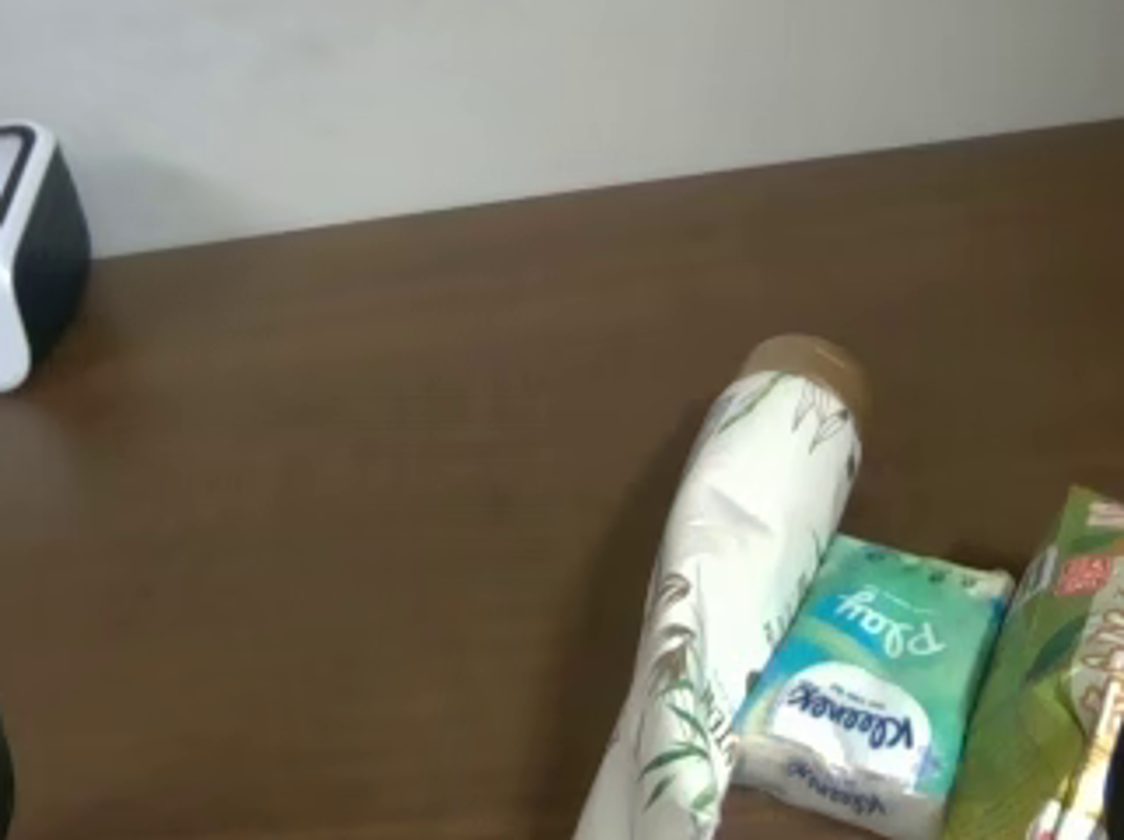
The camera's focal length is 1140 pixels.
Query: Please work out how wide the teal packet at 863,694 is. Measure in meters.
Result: 0.045 m
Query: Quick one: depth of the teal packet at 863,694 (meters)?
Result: 0.268 m
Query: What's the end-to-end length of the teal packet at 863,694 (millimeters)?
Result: 71 mm
